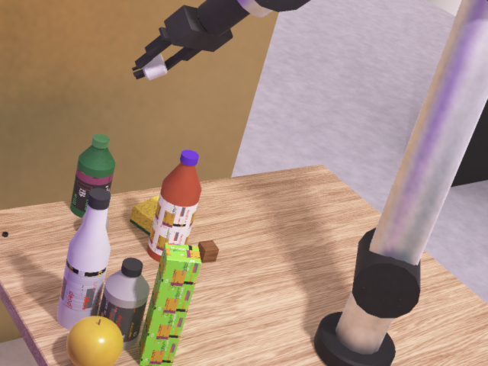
Q1. What's the distance between the surface at x=348, y=11 and the surface at x=117, y=293? Give it in centimeters.
A1. The vector from the surface at x=348, y=11 to the surface at x=117, y=293 has a length of 458 cm.

Q2. Quick one: depth of the block @ x=207, y=251? Give it in centimeters.
A2. From the viewpoint of this photo, the block @ x=207, y=251 is 138 cm away.

Q3. From this vantage point, how far off is the surface at x=276, y=78? Give it in centimeters.
A3. The surface at x=276, y=78 has a depth from the camera of 402 cm.

Q4. How far into the scene is the bottle @ x=92, y=173, counting from the camera? Give it in centimeters.
A4. In camera coordinates, the bottle @ x=92, y=173 has a depth of 137 cm.

Q5. the camera and the surface at x=117, y=293 less than 78 cm apart? True or false?
A5. False

